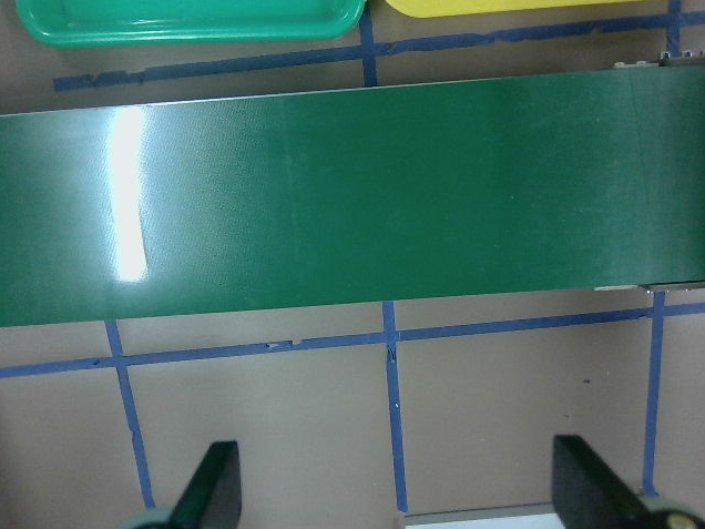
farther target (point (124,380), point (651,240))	Point (124,380).
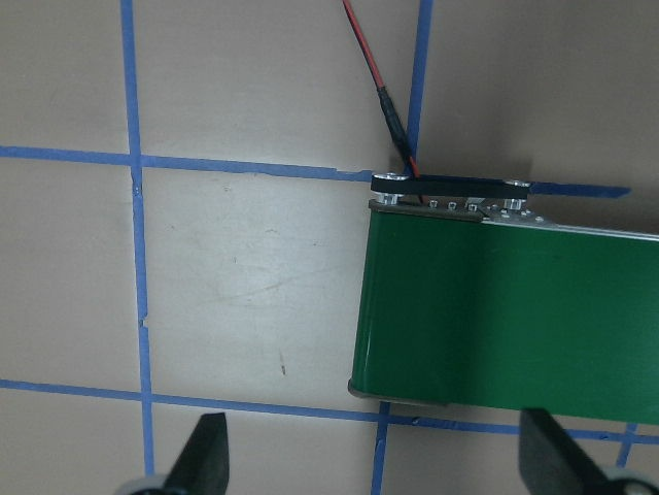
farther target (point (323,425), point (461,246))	Point (323,425).
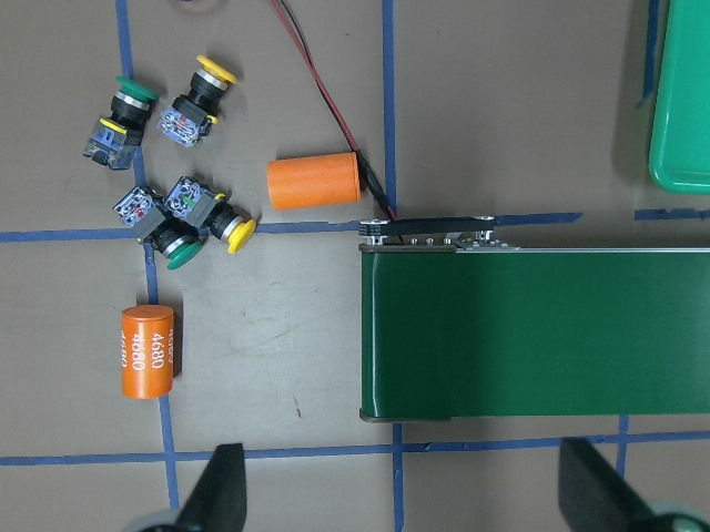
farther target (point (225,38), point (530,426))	Point (530,426).
